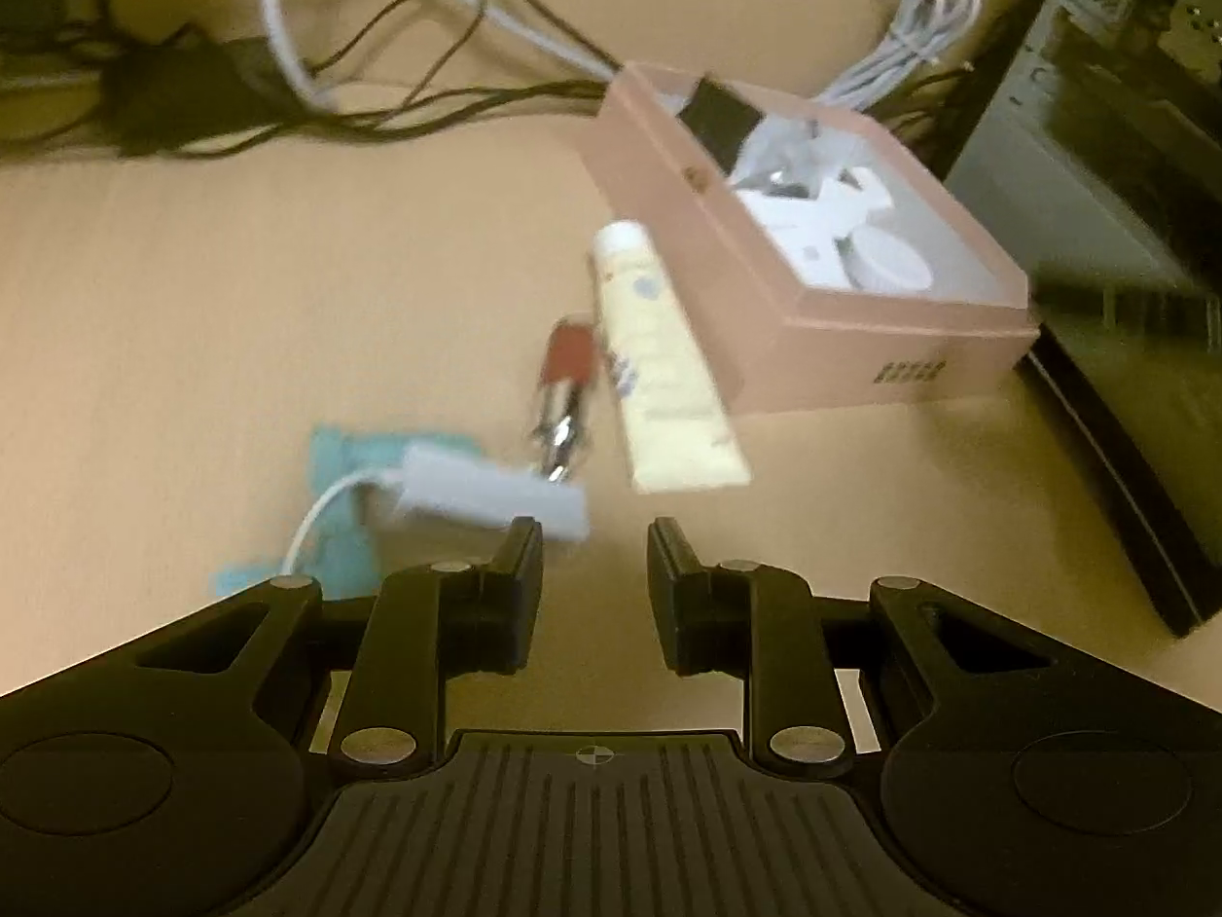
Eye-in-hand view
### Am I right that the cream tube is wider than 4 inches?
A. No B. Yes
A.

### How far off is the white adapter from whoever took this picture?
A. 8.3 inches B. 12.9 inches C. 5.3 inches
A.

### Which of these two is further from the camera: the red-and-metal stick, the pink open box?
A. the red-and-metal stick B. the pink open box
B.

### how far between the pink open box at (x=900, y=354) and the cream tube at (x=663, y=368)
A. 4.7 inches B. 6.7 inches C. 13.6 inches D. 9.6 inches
A.

